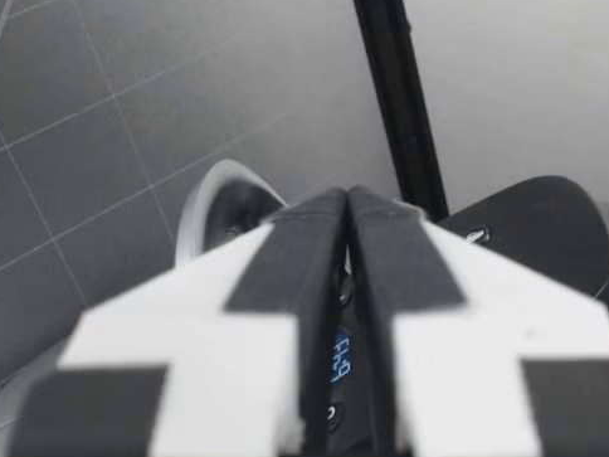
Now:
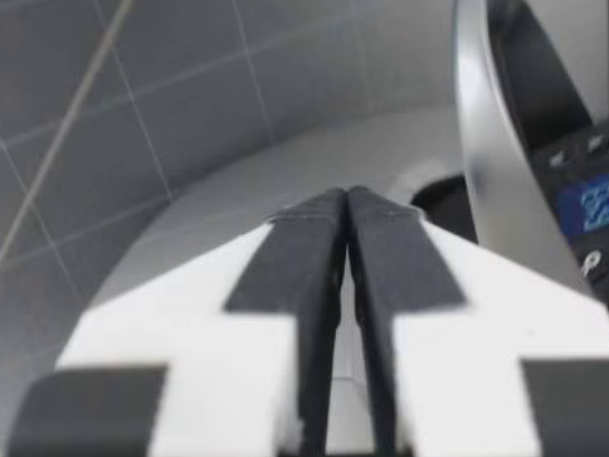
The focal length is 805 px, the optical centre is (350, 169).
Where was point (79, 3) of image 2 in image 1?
out of view
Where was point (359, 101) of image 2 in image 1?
[169, 264]
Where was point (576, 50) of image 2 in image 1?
[365, 182]
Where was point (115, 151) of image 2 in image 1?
out of view
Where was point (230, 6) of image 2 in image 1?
[31, 206]
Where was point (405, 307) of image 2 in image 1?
on the gripper
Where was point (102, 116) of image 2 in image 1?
out of view
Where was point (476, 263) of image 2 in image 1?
on the gripper
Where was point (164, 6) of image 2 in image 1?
out of view
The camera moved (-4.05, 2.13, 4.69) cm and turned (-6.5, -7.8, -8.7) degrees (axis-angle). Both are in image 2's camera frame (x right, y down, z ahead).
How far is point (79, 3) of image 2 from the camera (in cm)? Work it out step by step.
Same point in image 1: out of view, so can't triangulate
Depth by eye ≈ 28.4 cm
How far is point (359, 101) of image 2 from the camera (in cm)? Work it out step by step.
Same point in image 1: (169, 264)
Lens distortion: small
Without the rotation = (169, 264) rotated by (6.5, 7.8, 8.7) degrees = (277, 152)
Shift in x = 277 - 359 = -82 px
Pixels from centre = 277 - 350 = -73 px
Depth = (focal length * move right - pixels from centre * move ahead) / shift = (805 * (-4.05) - (-73) * 4.69) / (-82) = (-3260.25 - (-342.37)) / (-82) = -2917.88 / (-82) = 35.6 cm
